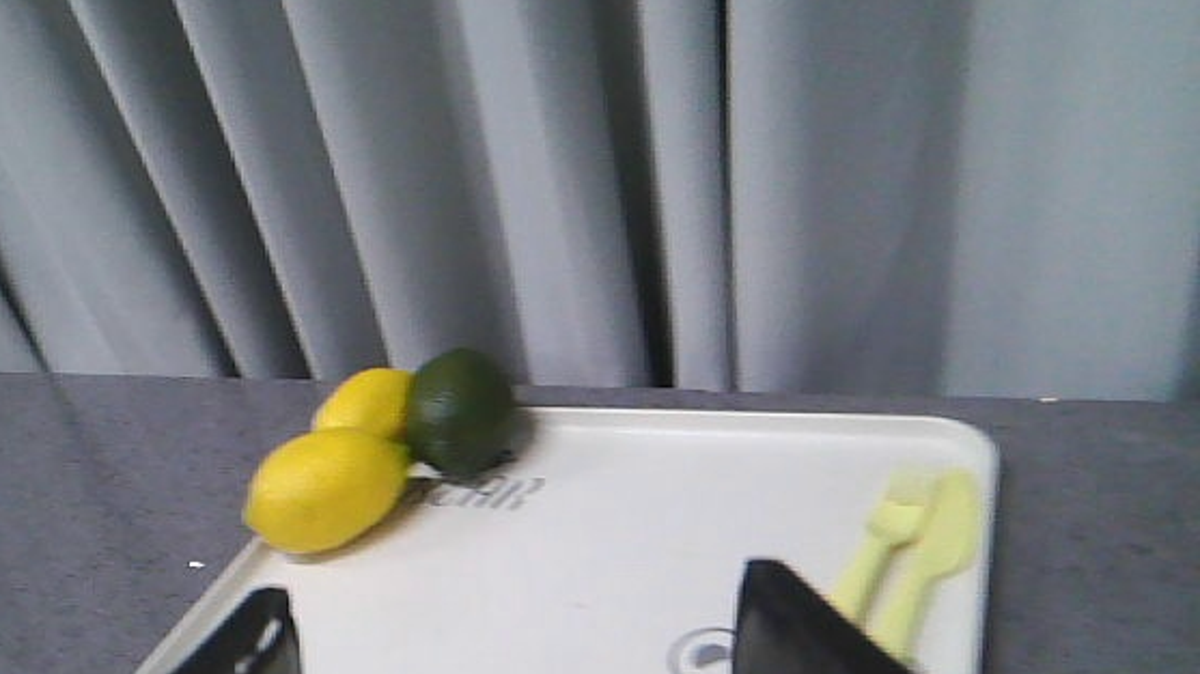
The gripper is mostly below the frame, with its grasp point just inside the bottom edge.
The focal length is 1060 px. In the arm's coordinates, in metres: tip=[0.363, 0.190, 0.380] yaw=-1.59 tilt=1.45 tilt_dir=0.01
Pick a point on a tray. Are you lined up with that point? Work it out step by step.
Tray: pixel (554, 625)
Spot straight below the gripper: below the picture
Error right in the picture ≈ -0.050 m
Error up in the picture ≈ 0.300 m
Picture right, in the arm's axes = (cos(yaw), sin(yaw)) = (cos(-1.59), sin(-1.59)) = (-0.019, -1.000)
Picture up, in the arm's axes = (-sin(yaw), cos(yaw)) = (1.000, -0.019)
Move = error right × picture right + error up × picture up = -0.050 × (-0.019, -1.000) + 0.300 × (1.000, -0.019) = (0.301, 0.044) m
New position = tip + move = (0.363, 0.190) + (0.301, 0.044) = (0.664, 0.234) m
Distance to move = √(0.301² + 0.044²) = 0.304 m
Lined up (within 0.02 m)? 0.304 ≥ 0.02, so no
